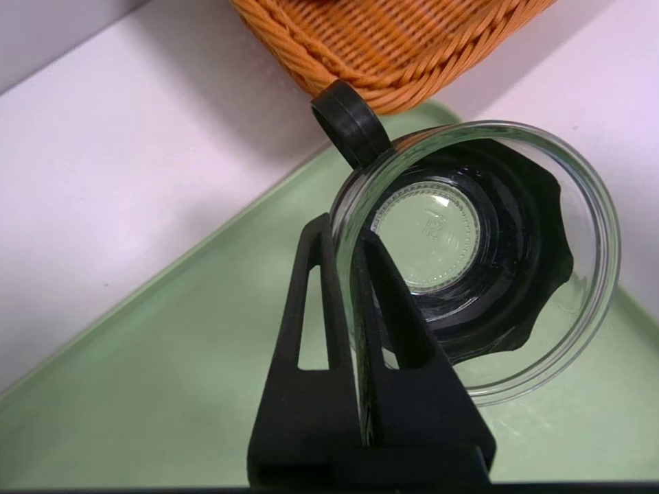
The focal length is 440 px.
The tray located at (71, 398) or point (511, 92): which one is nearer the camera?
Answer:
Going with the tray located at (71, 398).
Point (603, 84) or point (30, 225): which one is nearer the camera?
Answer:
Going with point (30, 225).
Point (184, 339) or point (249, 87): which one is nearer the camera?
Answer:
Going with point (184, 339).
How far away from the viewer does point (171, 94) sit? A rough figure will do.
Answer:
Approximately 285 mm.
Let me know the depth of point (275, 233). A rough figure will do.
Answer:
I'd estimate 263 mm.
